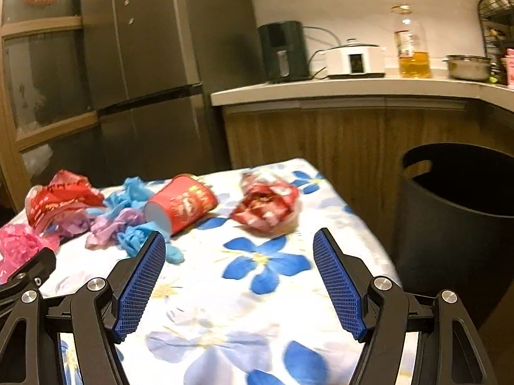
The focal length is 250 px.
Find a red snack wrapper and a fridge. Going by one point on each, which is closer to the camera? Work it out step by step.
Red snack wrapper: at (268, 209), depth ≈ 30.7 cm
Fridge: at (169, 24), depth ≈ 79.1 cm
Comparison: 30.7 < 79.1
Answer: red snack wrapper
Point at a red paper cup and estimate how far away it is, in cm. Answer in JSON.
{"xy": [183, 201], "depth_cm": 31.9}
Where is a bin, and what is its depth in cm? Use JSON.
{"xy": [441, 226], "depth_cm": 17.3}
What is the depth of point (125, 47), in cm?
92.9
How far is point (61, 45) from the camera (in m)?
1.038
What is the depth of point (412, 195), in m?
0.212
